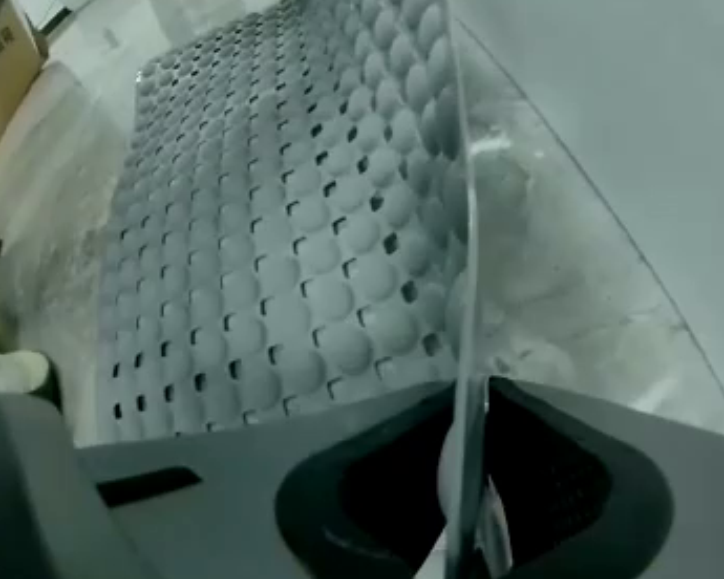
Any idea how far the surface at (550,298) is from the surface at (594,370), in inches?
They're about 1.7 in apart.
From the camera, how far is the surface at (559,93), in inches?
Its depth is about 6.7 in.
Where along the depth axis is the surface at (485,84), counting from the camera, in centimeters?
20.6 cm.
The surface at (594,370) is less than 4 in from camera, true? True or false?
False
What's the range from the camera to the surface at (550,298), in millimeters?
The surface at (550,298) sits about 147 mm away.
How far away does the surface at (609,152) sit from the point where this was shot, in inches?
It's roughly 5.8 in from the lens.
